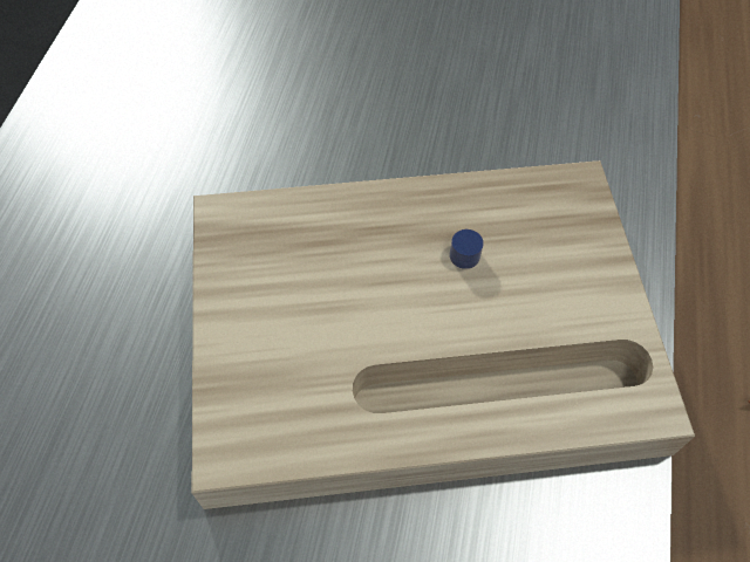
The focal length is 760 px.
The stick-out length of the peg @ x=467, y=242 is 0.9 cm.
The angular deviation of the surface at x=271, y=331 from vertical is 90 deg.
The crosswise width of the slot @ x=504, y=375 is 1.7 cm.
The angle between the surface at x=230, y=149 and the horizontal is 0 deg.
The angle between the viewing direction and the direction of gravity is 31 deg.
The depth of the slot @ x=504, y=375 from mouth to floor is 1.6 cm.
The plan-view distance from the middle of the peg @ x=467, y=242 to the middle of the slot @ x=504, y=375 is 4.8 cm.
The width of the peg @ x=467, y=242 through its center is 1.1 cm.
